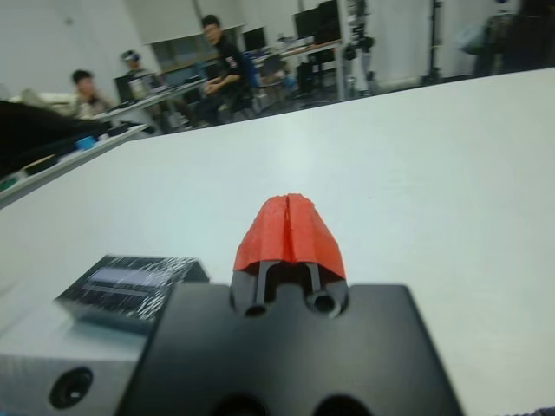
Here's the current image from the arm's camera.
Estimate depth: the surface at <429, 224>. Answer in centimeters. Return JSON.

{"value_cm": 20.5}

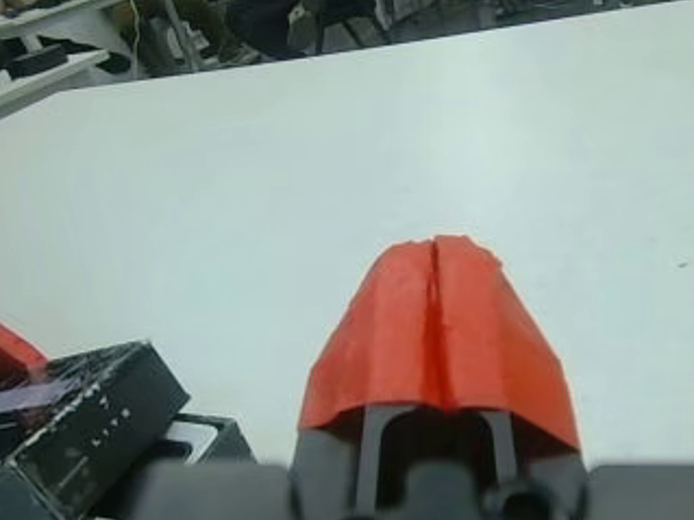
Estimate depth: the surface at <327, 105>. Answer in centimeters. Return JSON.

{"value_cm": 56.9}

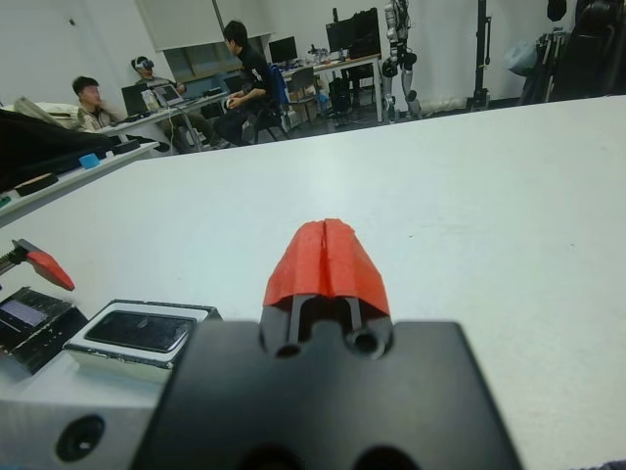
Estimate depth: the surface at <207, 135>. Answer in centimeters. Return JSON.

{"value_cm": 283.3}

